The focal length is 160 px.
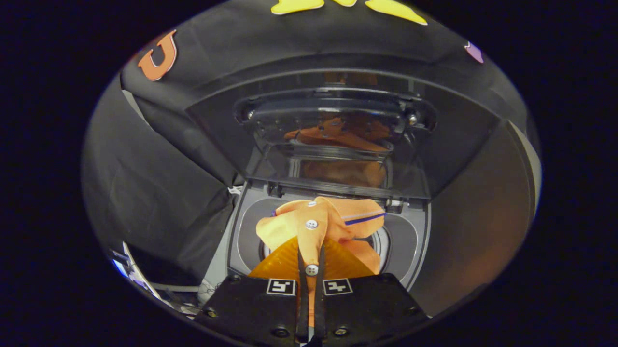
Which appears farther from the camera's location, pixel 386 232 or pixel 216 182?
pixel 216 182

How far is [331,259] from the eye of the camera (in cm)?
9.4

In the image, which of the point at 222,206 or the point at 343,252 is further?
the point at 222,206

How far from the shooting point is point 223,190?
41.48 inches

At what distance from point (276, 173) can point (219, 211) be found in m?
1.109

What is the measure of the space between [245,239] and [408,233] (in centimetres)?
29.7

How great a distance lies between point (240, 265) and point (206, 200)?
0.931 meters

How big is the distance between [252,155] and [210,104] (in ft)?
0.356

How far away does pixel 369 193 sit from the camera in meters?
0.231

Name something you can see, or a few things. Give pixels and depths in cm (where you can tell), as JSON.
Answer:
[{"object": "washing machine", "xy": [241, 231], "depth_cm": 26.6}, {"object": "raised washer lid", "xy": [333, 135]}, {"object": "orange buttoned garment", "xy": [318, 226]}]

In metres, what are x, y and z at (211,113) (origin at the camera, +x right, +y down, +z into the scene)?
(-0.126, -0.088, 0.145)

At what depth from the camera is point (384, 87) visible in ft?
0.272

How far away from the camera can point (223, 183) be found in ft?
3.421

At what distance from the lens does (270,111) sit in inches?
5.21

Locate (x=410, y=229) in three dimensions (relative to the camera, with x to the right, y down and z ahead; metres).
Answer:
(0.151, 0.095, 0.195)

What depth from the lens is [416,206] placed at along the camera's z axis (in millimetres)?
204

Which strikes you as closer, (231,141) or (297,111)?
(297,111)

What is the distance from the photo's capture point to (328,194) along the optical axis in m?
0.267
